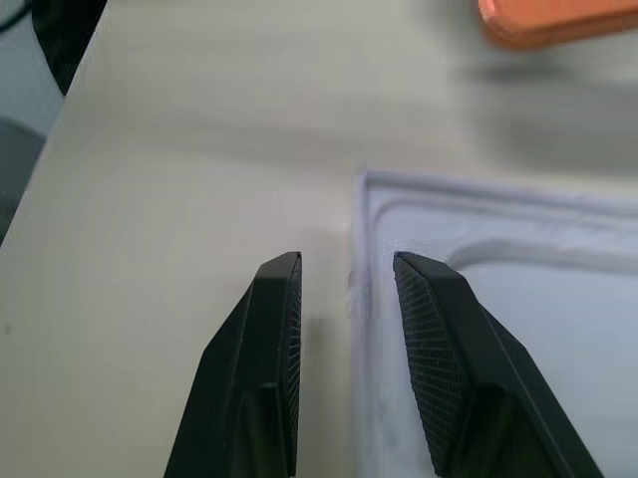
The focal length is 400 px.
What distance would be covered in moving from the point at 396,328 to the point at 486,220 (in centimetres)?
5.7

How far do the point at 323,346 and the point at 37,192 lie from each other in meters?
0.122

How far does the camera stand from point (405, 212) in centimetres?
13.8

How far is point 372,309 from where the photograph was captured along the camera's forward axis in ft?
0.380

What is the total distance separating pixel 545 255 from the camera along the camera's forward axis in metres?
0.134

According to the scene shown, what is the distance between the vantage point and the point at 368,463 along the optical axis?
0.090 meters

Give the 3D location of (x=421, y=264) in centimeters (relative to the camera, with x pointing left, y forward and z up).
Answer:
(-2.3, 8.5, -0.6)

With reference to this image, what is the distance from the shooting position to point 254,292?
7.5 cm

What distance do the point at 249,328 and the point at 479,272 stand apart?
0.293ft

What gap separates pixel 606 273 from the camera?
0.435 ft

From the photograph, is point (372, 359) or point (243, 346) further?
point (372, 359)

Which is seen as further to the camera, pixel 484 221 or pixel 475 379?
pixel 484 221

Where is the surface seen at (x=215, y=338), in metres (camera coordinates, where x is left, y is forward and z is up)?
(0.017, 0.068, -0.017)

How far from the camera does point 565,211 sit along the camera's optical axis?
0.145 metres

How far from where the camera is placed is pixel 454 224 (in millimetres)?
138

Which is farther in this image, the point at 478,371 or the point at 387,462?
the point at 387,462

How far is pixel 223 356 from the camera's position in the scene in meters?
0.065

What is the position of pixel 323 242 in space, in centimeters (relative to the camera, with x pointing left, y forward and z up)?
(-0.3, 12.9, -0.1)

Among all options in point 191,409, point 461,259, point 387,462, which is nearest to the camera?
point 191,409

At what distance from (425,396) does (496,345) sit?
0.019m

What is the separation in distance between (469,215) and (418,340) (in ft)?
0.251

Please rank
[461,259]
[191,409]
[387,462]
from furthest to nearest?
1. [461,259]
2. [387,462]
3. [191,409]

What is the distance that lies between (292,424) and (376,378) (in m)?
0.044
